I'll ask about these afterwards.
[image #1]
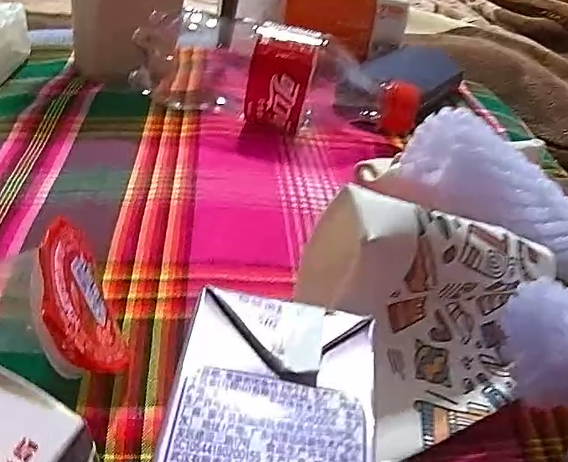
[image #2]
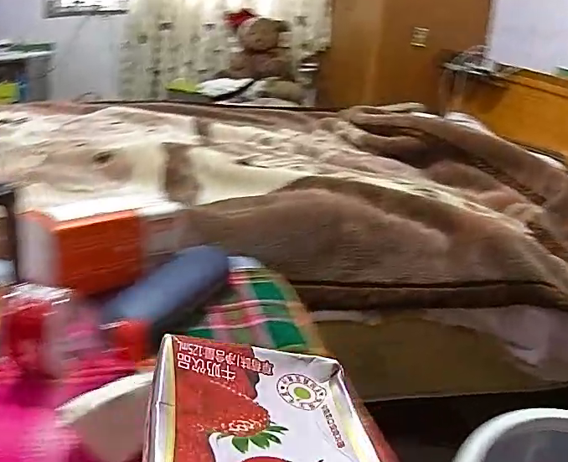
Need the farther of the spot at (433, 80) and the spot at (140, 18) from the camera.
the spot at (140, 18)
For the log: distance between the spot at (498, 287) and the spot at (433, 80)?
1614mm
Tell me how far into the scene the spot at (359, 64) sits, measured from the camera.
2212mm
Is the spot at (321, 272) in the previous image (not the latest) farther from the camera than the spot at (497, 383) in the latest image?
no
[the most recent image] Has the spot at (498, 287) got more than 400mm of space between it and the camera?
yes
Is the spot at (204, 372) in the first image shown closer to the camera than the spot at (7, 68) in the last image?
yes
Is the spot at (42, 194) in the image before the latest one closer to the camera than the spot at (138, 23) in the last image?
yes
